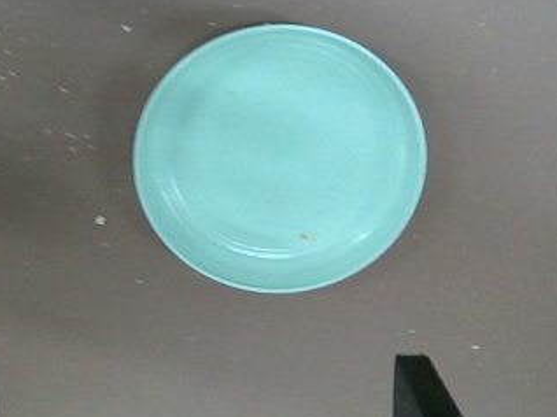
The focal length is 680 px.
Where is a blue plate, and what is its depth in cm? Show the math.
Pixel: (281, 158)
Endpoints: (133, 158), (426, 158)
Span in the image = 426 - 133 = 293 px
Physical span ≈ 20.2 cm
Distance = focal length · physical span / span in the image = 680 · 20.2 / 293 = 46.9 cm
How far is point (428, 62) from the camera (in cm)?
46.9
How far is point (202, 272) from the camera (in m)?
0.492
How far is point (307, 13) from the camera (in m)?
0.458
